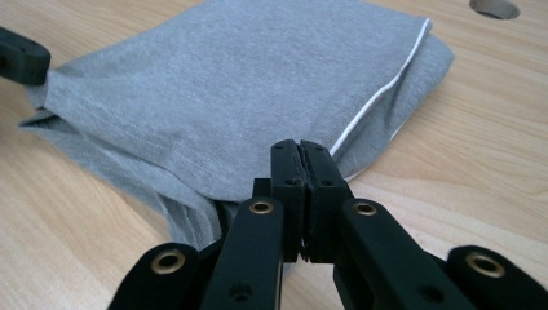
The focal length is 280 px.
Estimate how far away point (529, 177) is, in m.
0.184
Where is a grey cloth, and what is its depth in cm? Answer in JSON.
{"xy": [166, 110], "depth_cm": 19.5}
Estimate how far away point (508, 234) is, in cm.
16.3
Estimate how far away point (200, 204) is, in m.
0.158
